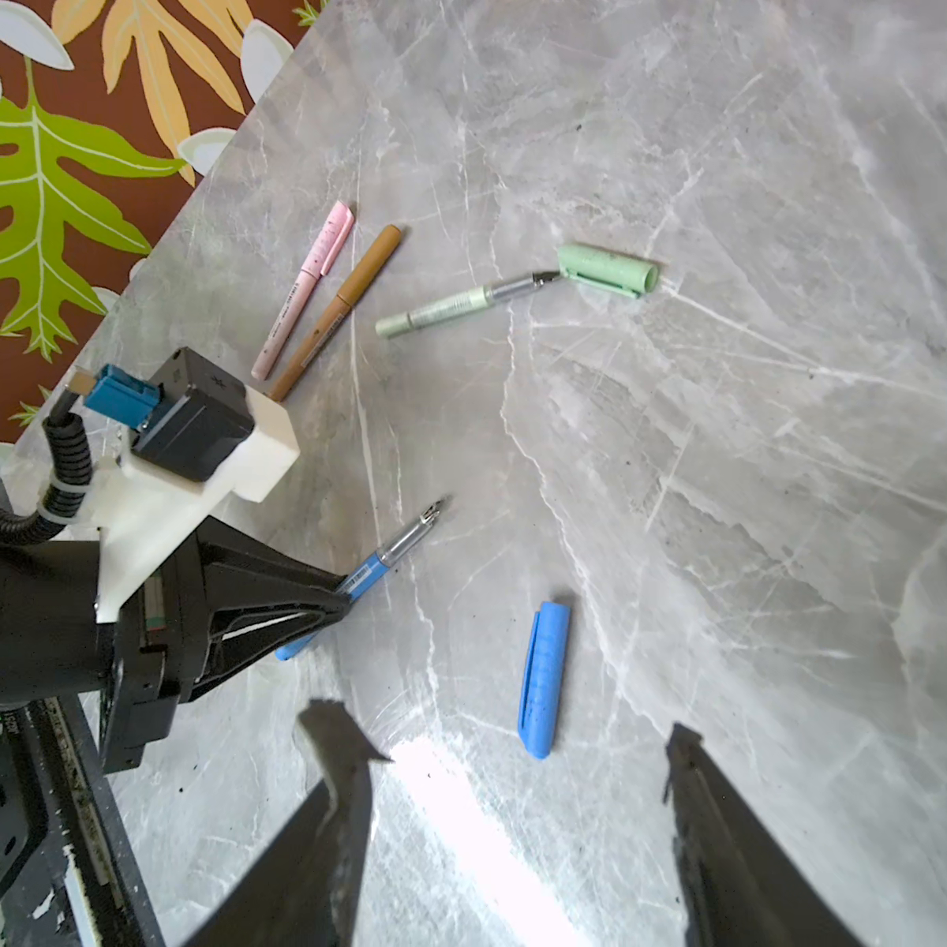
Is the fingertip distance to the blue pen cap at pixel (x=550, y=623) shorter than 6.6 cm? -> no
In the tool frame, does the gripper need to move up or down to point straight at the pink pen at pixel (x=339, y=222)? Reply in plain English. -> For pointing at the pink pen at pixel (x=339, y=222), the required vertical shift in the end effector's frame is up.
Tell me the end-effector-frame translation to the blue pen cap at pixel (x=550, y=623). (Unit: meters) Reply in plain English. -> The hand-frame displacement from the fingertips to the blue pen cap at pixel (x=550, y=623) is 0.018 m to the right, 0.071 m down and 0.116 m forward.
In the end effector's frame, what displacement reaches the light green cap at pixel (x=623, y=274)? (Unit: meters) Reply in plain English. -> The fingertips will meet the light green cap at pixel (x=623, y=274) after a gripper-frame move of 0.059 m to the right, 0.049 m up and 0.224 m forward.
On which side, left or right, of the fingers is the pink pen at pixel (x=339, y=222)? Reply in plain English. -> In the photo, the pink pen at pixel (x=339, y=222) is found to the left of the gripper.
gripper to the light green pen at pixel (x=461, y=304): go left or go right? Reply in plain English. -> To grasp the light green pen at pixel (x=461, y=304), the jaws have to slide left.
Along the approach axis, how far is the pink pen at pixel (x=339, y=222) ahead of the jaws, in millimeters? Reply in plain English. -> Counting only the direction the gripper points, the pink pen at pixel (x=339, y=222) is ahead of the jaw tips by 366 mm.
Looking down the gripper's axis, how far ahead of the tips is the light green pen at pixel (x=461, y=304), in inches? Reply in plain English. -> The remaining forward travel before the fingers are even with the light green pen at pixel (x=461, y=304) is 10.6 in.
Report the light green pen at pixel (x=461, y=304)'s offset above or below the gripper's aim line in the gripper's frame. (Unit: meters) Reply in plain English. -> The gripper's vertical error to the light green pen at pixel (x=461, y=304), expressed in its own frame, is 0.027 m up.
